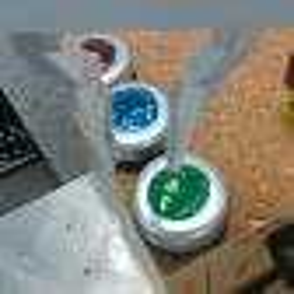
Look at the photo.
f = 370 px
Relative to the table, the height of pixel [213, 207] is 3.5 cm.
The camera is 26.3 cm above the table.
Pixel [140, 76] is 0.0 cm above the table.
